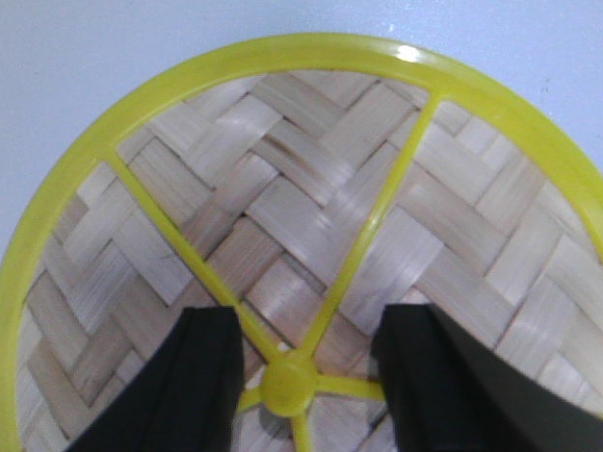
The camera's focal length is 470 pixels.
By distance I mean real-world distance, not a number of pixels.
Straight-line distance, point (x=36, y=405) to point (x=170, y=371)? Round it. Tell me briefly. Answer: Looks like 3 inches.
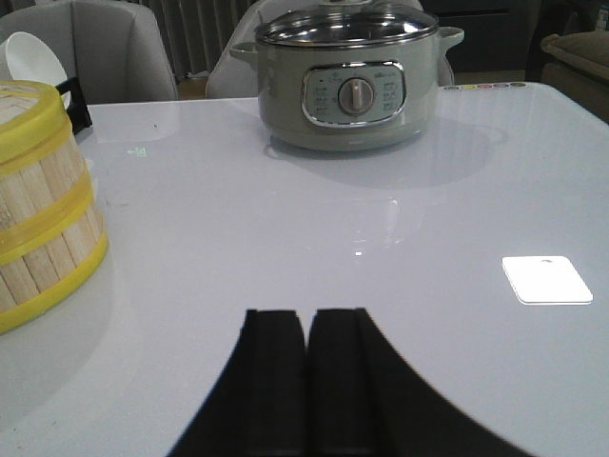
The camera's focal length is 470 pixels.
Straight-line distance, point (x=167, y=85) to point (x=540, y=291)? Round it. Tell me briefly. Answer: Looks like 30 inches.
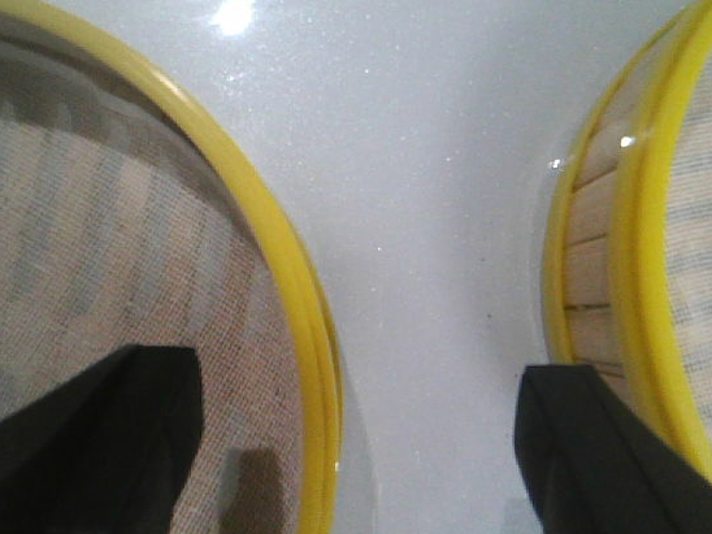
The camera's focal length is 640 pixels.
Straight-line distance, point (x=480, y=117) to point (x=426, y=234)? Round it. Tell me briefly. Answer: Looks like 2 inches.
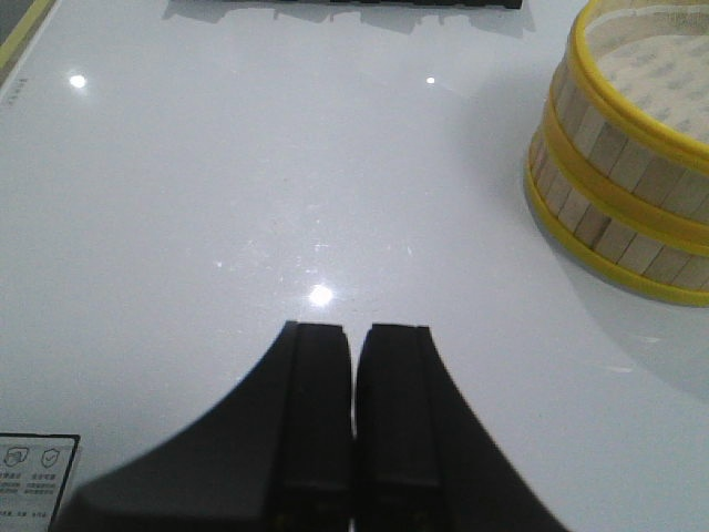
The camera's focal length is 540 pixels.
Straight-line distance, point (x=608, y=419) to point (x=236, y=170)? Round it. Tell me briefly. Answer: Looks like 13 inches.
